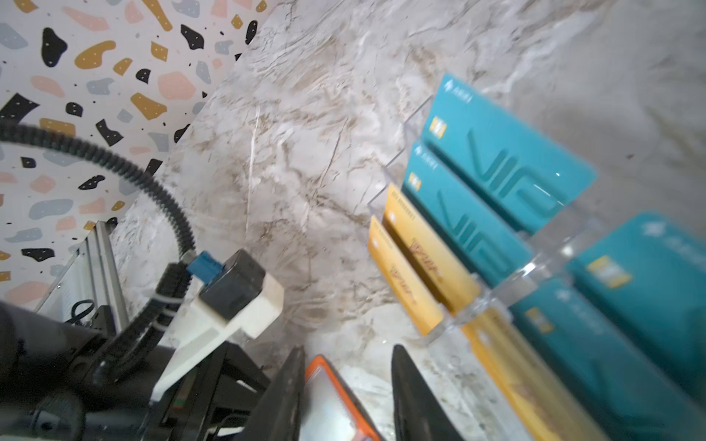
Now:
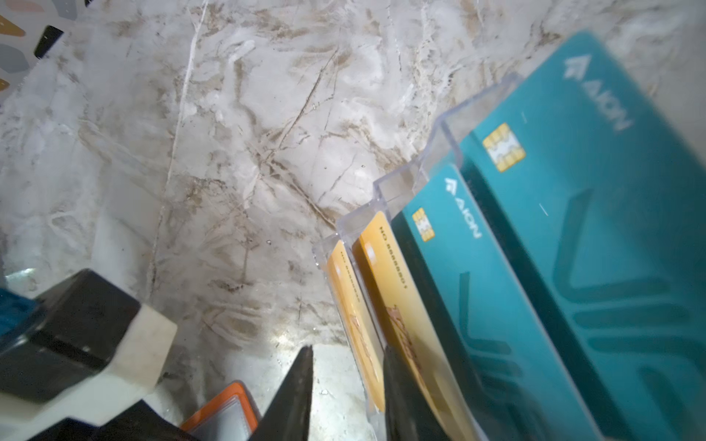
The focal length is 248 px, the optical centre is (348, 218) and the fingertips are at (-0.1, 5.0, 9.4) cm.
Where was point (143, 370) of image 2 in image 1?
[273, 300]
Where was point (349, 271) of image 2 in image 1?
[383, 236]
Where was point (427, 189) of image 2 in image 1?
[410, 160]
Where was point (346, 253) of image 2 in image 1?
[379, 224]
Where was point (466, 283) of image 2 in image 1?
[440, 196]
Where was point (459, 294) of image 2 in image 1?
[440, 204]
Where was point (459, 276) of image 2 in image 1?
[436, 193]
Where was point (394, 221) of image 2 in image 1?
[400, 188]
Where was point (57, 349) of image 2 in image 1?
[242, 276]
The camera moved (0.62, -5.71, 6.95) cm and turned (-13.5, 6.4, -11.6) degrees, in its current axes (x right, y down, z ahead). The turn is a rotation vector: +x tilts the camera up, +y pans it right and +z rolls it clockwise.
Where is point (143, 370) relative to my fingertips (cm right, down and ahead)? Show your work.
Match in image 1: (273, 300)
Lens distortion: small
With the camera's turn undone = (273, 300) rotated by (13.5, -6.4, 11.6) degrees = (236, 222)
Disparity in y = 222 - 370 = -148 px
Pixels from centre = 222 - 218 = 4 px
Depth = (focal length * move down - pixels from centre * move ahead) / disparity = (248 * (-5.71) - 4 * 6.95) / (-148) = (-1416.08 - 27.8) / (-148) = -1443.88 / (-148) = 9.8 cm
Right of the camera ~ -8.1 cm
Down from the camera ~ 5.7 cm
Offset = (right, down, depth) - fingertips = (-8.1, 5.7, 9.8) - (-0.1, 5.0, 9.4) = (-8.0, 0.7, 0.4) cm
Would the fingertips close on that exact spot? no
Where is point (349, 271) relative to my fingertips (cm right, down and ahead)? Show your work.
Match in image 1: (383, 236)
Lens distortion: small
With the camera's turn undone = (383, 236) rotated by (13.5, -6.4, 11.6) degrees = (357, 182)
Disparity in y = 182 - 271 = -89 px
Pixels from centre = 182 - 218 = -36 px
Depth = (focal length * move down - pixels from centre * move ahead) / disparity = (248 * (-5.71) - (-36) * 6.95) / (-89) = (-1416.08 - (-250.2)) / (-89) = -1165.88 / (-89) = 13.1 cm
Right of the camera ~ 0.0 cm
Down from the camera ~ 2.6 cm
Offset = (right, down, depth) - fingertips = (0.0, 2.6, 13.1) - (-0.1, 5.0, 9.4) = (0.1, -2.4, 3.7) cm
Would the fingertips close on that exact spot? no
